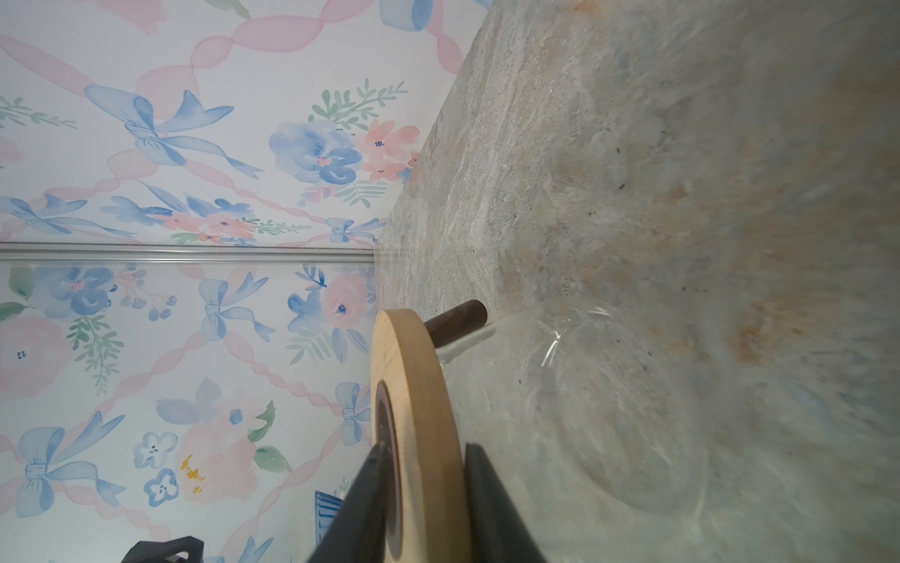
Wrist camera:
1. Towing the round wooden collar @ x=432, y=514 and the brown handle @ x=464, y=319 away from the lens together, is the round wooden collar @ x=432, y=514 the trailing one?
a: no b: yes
b
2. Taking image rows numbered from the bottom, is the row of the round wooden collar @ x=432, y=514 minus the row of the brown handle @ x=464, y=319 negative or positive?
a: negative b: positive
a
